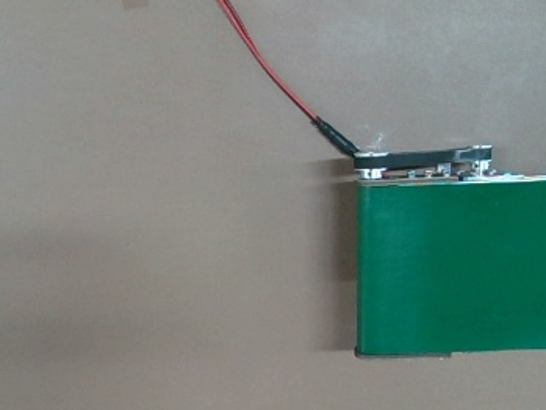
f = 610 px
Prompt: Let me know the depth of point (288, 169). Use inches.
Response: approximately 23.0 inches

Prompt: Less than 34 inches between the lens and point (388, 351)?
Response: yes

Prompt: What is the depth value of point (10, 110)? Use inches.
Response: approximately 21.8 inches

Prompt: How far off is point (244, 190) from whoever took this picture? Use inches.
Response: approximately 23.0 inches

